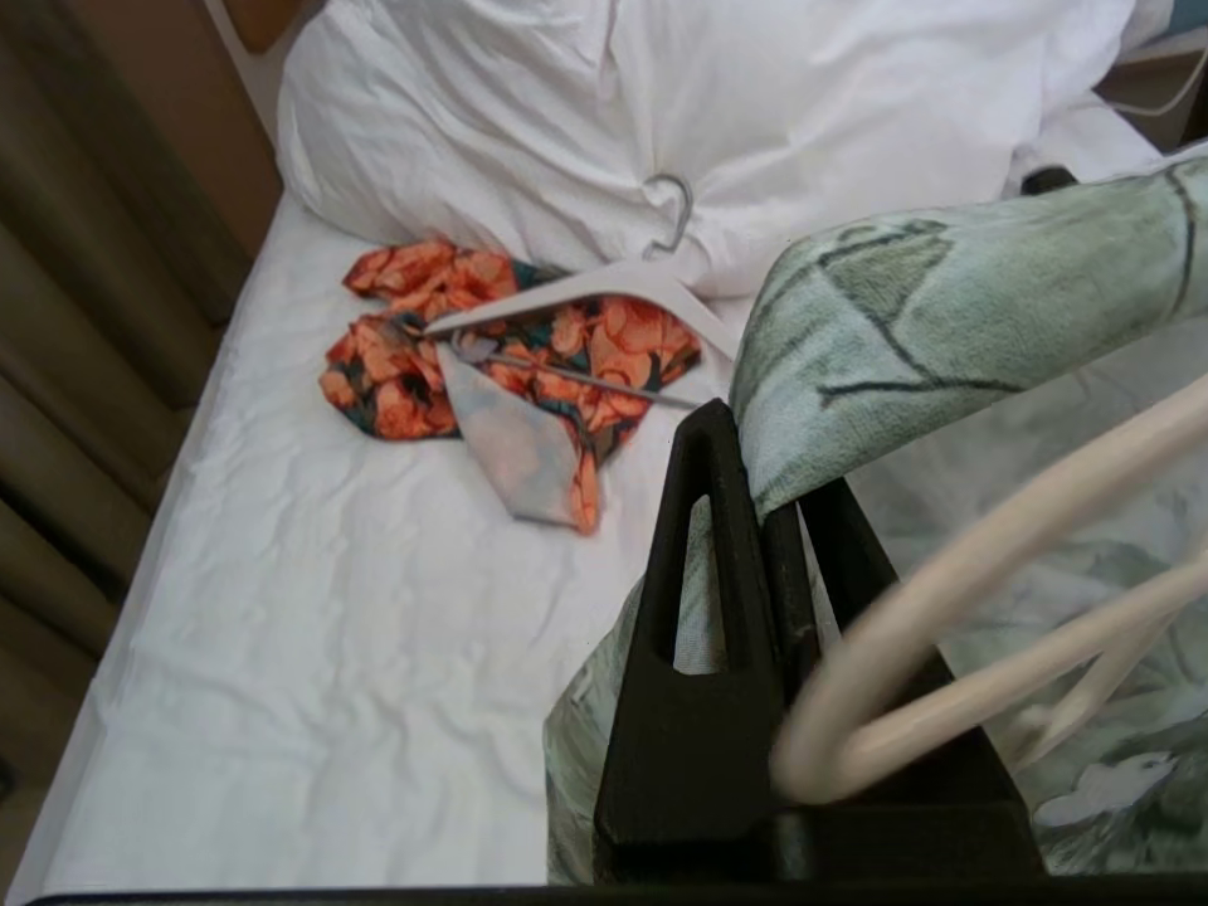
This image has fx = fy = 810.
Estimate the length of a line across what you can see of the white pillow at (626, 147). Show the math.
True span ≈ 92.1 cm
Edges: (279, 147), (1017, 147)
Span in the image = 1017 - 279 = 738 px
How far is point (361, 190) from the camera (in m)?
1.009
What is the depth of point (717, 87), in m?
0.809
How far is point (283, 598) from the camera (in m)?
0.726
